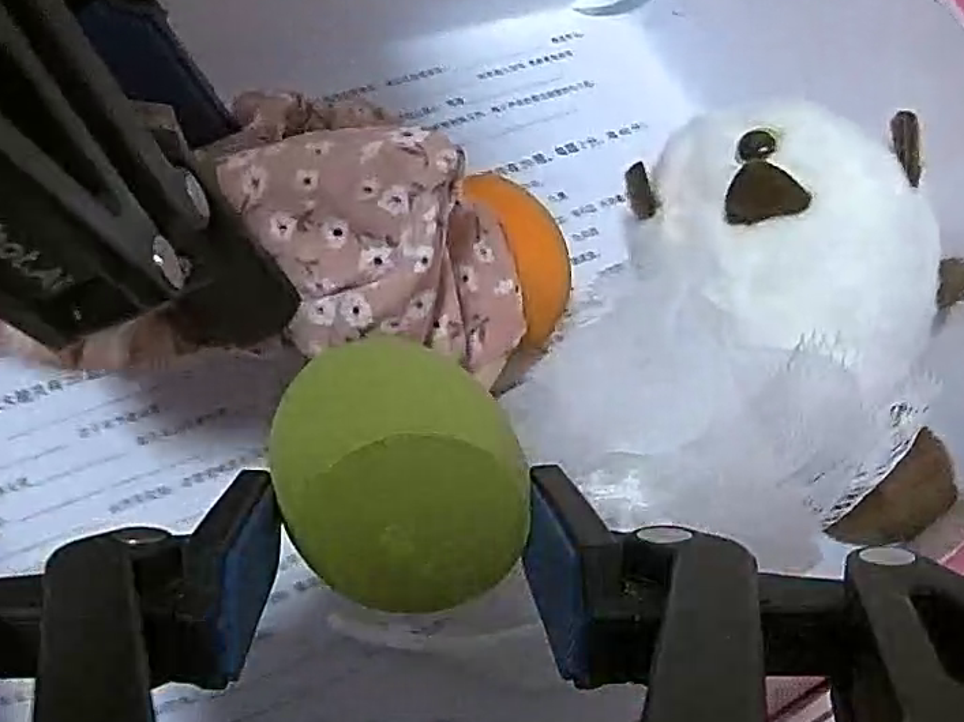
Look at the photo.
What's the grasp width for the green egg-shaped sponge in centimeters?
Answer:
3.4
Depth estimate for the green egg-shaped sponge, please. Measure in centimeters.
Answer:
13.6
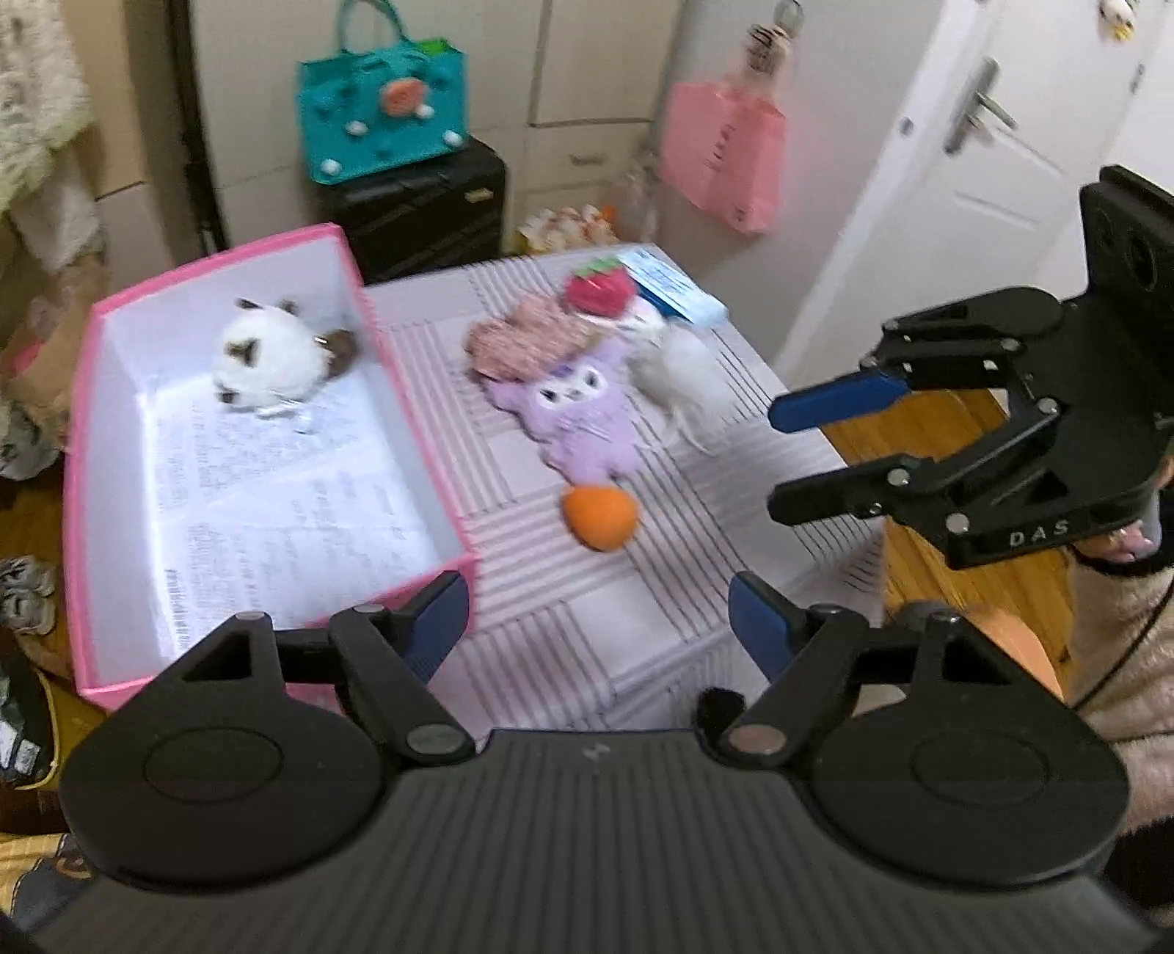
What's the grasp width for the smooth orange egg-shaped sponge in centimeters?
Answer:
4.5
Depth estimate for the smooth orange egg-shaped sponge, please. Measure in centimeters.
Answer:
32.5
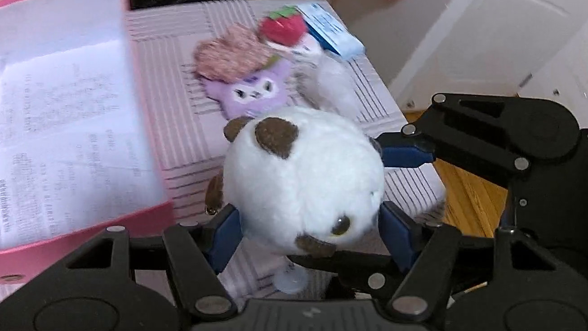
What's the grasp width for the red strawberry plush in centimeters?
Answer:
5.7
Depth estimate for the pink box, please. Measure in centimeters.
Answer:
27.7
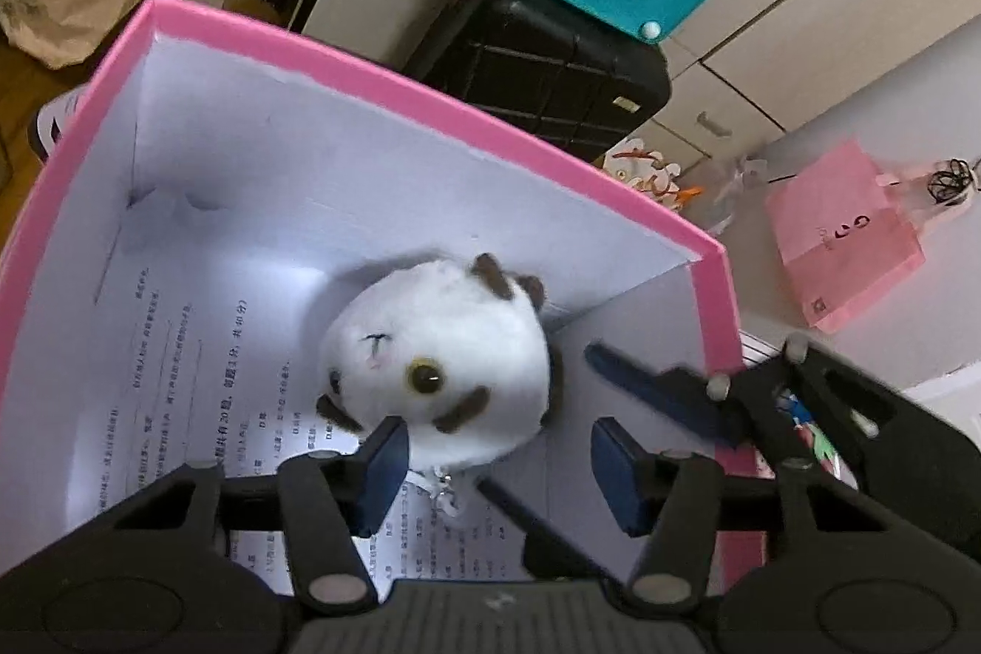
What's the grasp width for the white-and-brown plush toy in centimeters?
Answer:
6.9
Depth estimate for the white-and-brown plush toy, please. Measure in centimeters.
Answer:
15.4
